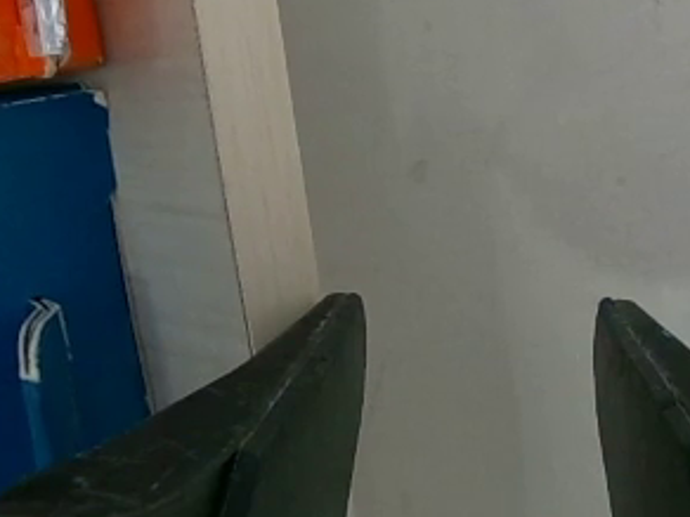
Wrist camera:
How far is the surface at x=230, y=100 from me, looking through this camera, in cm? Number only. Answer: 13.4
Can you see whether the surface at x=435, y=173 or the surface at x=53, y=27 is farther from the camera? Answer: surface at x=435, y=173
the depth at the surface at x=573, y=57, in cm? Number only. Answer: 16.3
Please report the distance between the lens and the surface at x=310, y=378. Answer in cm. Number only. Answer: 11.2
